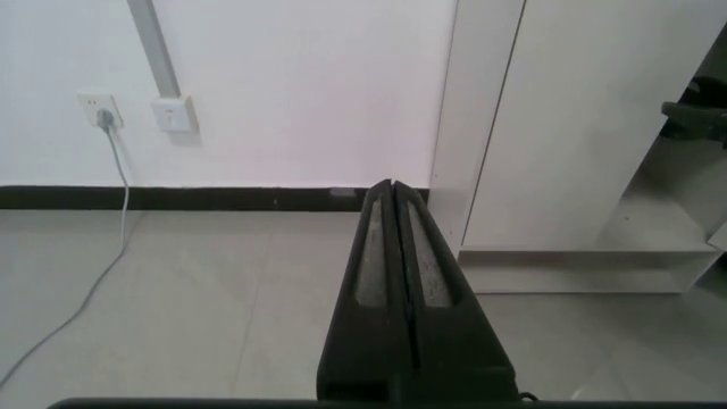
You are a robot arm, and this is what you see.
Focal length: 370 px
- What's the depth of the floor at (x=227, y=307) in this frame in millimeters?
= 711
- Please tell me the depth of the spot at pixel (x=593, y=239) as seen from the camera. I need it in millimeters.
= 641
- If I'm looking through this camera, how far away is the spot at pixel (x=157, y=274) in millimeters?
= 769
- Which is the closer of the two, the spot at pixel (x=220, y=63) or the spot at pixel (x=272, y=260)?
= spot at pixel (x=220, y=63)
